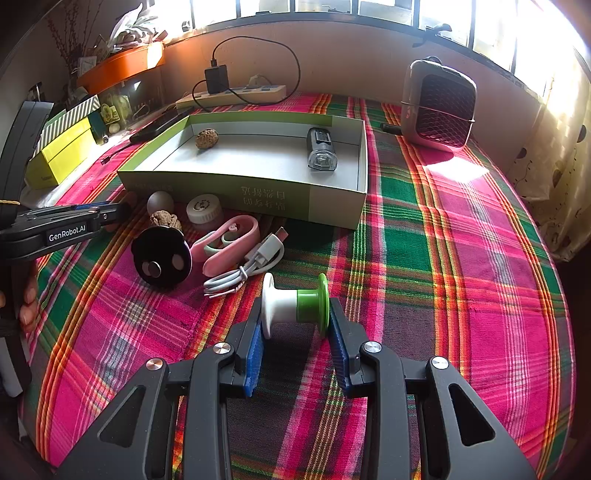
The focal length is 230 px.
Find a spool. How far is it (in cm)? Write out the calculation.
Pixel: (280, 305)
Edges: (261, 305), (328, 305)
Size in pixels = 328 − 261 = 67 px
True size ≈ 2.9 cm
Depth = focal length × true size / size in pixels = 230 × 2.9 / 67 = 10.0 cm
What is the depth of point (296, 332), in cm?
11.9
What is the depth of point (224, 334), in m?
0.118
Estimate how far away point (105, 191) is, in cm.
21.9
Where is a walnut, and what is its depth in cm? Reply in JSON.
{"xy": [208, 137], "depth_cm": 23.5}
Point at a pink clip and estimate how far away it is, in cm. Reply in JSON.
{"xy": [220, 262], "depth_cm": 13.4}
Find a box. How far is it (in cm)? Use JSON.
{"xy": [257, 169], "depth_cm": 21.6}
